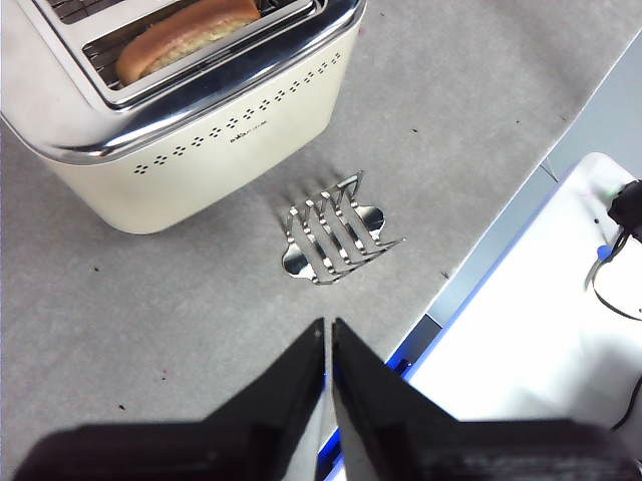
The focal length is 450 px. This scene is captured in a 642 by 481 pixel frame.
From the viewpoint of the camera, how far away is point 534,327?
46.1cm

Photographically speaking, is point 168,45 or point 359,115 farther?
point 359,115

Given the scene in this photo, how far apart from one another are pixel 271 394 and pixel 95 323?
37.1cm

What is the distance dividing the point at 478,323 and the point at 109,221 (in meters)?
0.353

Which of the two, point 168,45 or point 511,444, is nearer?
point 511,444

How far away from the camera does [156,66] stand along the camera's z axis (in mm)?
268

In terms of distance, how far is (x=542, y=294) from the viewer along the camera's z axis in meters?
0.471

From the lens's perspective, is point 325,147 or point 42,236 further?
point 325,147

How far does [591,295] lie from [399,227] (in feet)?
0.699

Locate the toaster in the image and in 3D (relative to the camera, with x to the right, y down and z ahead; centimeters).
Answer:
(202, 131), at (-8.1, -7.0, 29.2)

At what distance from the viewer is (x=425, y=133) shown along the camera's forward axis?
50.1 cm

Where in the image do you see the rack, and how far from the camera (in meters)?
[336,233], 0.455 meters

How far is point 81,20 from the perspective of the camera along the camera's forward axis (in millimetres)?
273

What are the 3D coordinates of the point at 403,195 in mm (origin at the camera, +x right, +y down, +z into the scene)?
(79, -48, 477)

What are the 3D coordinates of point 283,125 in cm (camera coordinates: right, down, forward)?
(-3.7, -9.4, 37.0)

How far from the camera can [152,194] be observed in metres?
0.330

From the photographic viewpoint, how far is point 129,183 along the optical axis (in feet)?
0.980

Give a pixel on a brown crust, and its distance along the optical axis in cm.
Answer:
(186, 28), 27.8 cm

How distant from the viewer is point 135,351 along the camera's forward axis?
40.0 cm

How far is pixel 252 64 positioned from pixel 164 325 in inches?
9.69
